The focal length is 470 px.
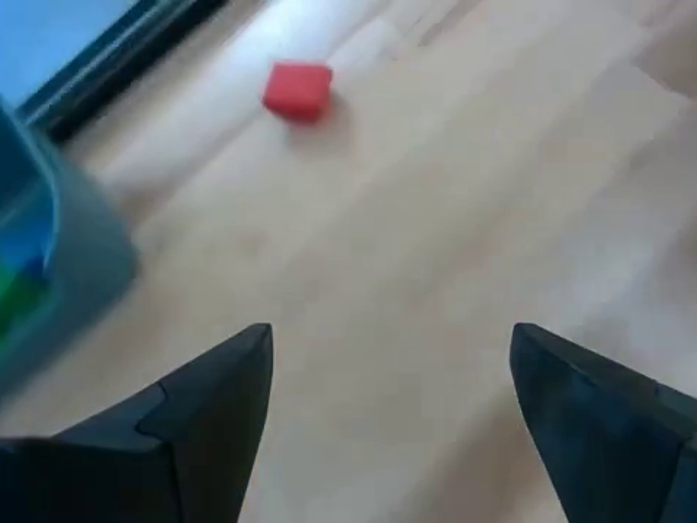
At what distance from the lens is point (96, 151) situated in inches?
13.13

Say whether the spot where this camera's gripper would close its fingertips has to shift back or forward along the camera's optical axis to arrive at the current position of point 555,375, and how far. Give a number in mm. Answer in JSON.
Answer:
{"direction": "back", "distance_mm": 22}

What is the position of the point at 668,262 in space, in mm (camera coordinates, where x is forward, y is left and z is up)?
(228, -158, 0)

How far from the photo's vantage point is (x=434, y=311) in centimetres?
24.8

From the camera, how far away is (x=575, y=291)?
0.234 m

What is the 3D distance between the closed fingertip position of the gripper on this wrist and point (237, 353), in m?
0.039

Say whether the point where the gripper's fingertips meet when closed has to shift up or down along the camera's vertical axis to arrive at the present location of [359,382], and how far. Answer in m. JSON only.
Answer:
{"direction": "down", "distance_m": 0.044}

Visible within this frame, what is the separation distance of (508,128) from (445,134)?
1.41 inches

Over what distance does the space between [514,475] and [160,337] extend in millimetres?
208

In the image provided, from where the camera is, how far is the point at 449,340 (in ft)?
0.793

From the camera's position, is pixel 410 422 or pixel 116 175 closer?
pixel 410 422

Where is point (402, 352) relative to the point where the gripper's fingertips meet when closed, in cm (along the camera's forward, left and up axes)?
(13.7, -1.7, -2.7)

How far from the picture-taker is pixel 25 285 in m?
0.291

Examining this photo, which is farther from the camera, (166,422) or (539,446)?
(539,446)

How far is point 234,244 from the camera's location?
28.7cm

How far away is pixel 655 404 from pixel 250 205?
0.254 meters

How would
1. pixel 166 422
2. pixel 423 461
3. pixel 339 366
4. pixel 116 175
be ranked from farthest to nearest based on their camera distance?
pixel 116 175 > pixel 339 366 > pixel 423 461 > pixel 166 422

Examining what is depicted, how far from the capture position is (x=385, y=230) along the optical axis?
0.875 feet

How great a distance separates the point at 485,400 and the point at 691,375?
0.094 metres

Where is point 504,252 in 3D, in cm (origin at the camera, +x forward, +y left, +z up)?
(24.8, -8.3, 0.5)

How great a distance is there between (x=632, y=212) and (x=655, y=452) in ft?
0.688

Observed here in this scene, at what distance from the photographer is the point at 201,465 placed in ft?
0.220

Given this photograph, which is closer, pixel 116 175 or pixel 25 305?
pixel 25 305

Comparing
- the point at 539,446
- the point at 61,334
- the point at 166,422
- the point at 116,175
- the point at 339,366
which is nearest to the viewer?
the point at 166,422

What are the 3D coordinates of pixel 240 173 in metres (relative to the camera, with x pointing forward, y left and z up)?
(0.300, 0.069, 0.056)

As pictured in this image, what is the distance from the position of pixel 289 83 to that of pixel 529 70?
0.142 m

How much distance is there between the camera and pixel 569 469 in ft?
0.273
